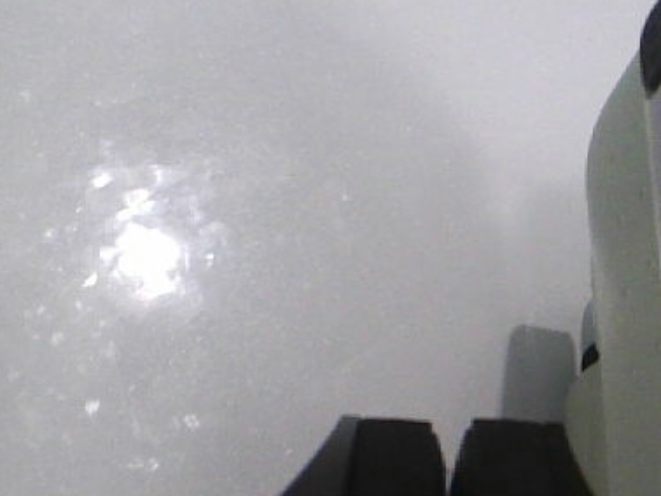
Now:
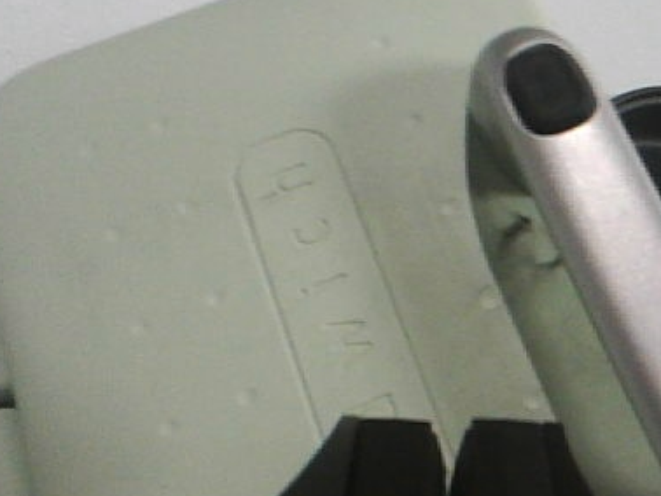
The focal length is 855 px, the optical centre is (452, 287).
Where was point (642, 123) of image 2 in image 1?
out of view
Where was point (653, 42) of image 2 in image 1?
out of view
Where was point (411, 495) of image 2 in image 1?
on the gripper
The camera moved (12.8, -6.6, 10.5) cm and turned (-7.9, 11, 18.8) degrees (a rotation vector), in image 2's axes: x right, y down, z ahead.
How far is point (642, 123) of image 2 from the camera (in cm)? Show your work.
In image 1: out of view, so can't triangulate
Depth by eye ≈ 38.3 cm
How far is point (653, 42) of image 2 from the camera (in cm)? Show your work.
In image 1: out of view, so can't triangulate
Depth by eye ≈ 54.3 cm
